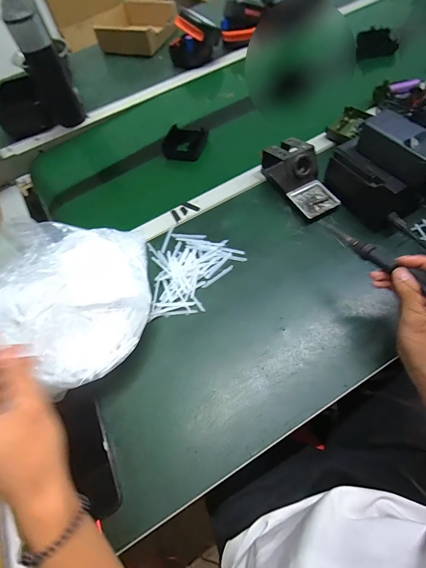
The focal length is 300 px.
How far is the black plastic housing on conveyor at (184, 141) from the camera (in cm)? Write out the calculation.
Endpoints: (161, 143), (207, 143)
True size ~ 10.3 cm
Size in pixels = 207 - 161 = 46 px
Distance from the camera = focal length * true size / size in pixels = 300 * 10.3 / 46 = 67.2 cm
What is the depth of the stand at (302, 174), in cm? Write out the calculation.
Endpoints: (281, 142), (318, 219)
True size ~ 16.0 cm
Size in pixels = sqrt((318 - 281)**2 + (219 - 142)**2) = 85 px
Distance from the camera = focal length * true size / size in pixels = 300 * 16.0 / 85 = 56.5 cm
